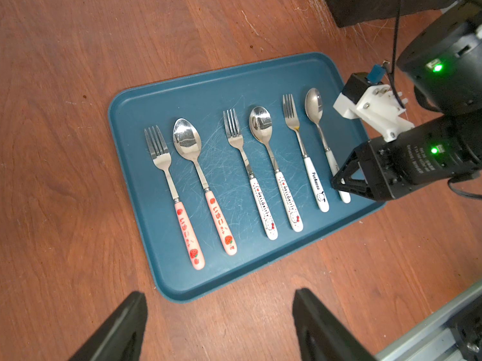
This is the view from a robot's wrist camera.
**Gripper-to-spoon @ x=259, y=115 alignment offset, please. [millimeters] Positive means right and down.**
55, -14

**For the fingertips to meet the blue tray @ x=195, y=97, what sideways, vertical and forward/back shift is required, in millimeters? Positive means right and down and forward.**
-40, -37, 273

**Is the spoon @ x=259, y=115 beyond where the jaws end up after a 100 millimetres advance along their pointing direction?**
Yes

